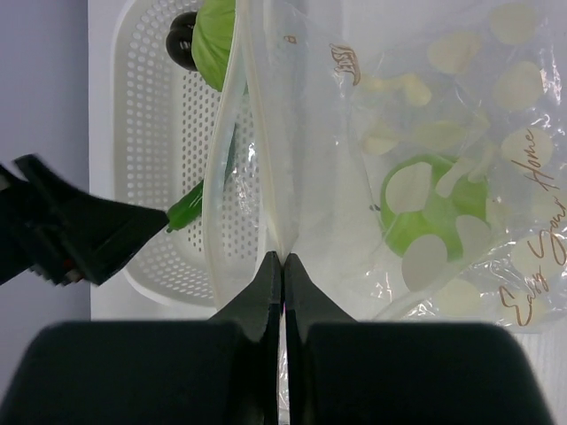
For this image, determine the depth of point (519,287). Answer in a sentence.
Point (519,287) lies at roughly 28 cm from the camera.
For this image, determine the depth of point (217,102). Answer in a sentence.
Point (217,102) lies at roughly 44 cm from the camera.
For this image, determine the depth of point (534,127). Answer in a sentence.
Point (534,127) lies at roughly 27 cm from the camera.
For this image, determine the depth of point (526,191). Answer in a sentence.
Point (526,191) lies at roughly 28 cm from the camera.
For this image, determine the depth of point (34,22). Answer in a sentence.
Point (34,22) lies at roughly 56 cm from the camera.
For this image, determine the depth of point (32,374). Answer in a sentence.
Point (32,374) lies at roughly 3 cm from the camera.
